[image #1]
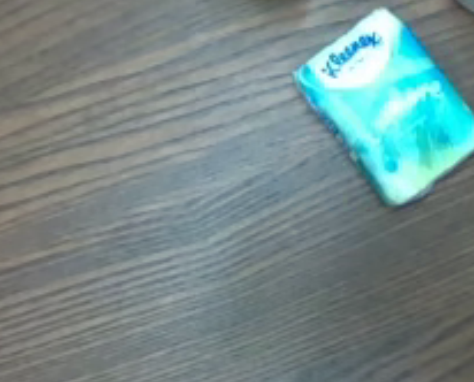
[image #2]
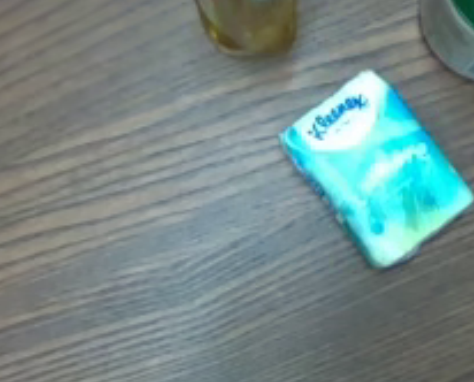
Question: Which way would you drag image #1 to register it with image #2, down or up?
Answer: down

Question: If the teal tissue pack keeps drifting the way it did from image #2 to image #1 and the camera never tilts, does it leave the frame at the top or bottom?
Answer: top

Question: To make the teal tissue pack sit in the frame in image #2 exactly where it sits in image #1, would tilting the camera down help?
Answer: yes

